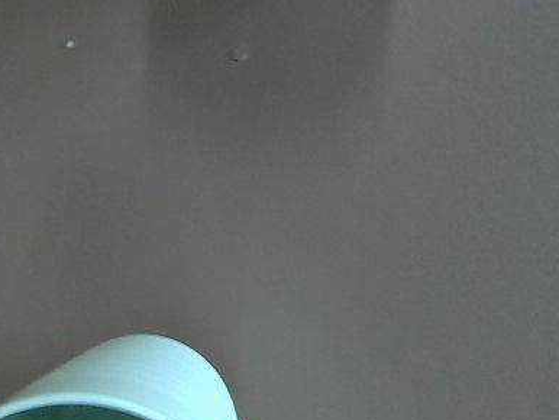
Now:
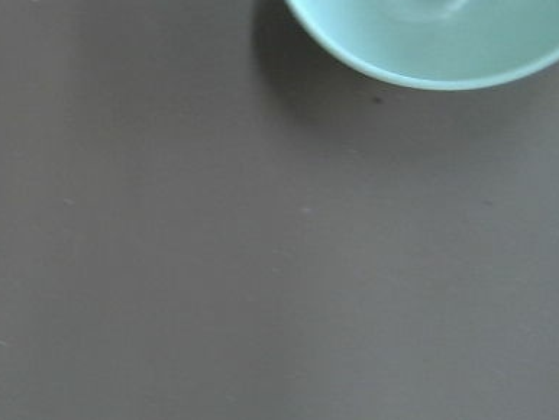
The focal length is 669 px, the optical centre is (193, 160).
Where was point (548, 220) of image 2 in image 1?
out of view
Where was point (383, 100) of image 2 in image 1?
out of view
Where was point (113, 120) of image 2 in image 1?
out of view
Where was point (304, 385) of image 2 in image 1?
out of view
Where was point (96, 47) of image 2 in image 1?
out of view
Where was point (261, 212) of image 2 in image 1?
out of view
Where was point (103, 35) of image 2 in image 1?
out of view
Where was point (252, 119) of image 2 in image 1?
out of view
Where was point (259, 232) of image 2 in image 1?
out of view
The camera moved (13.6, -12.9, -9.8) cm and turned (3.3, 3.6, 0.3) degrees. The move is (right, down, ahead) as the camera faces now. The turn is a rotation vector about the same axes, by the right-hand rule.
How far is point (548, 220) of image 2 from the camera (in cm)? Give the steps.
Same point in image 1: out of view, so can't triangulate
Depth by eye ≈ 28.6 cm
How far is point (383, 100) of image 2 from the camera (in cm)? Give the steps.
Same point in image 1: out of view, so can't triangulate
Depth by eye ≈ 29.8 cm
